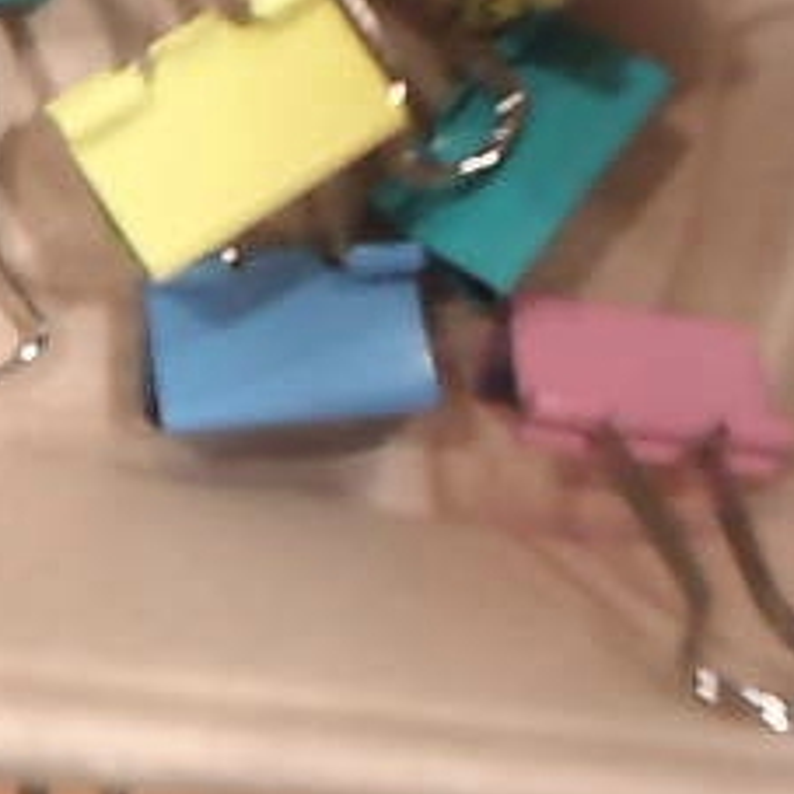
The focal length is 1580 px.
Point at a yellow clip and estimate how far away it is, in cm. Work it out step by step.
Position in the image: (197, 138)
Edges: (100, 195), (361, 38)
Span in the image = √((361 - 100)² + (195 - 38)²) = 305 px
Actual span ≈ 2.5 cm
Depth = focal length · actual span / span in the image = 1580 · 2.5 / 305 = 13.0 cm
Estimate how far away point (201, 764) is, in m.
0.10
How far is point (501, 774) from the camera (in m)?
0.10
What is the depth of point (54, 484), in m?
0.13
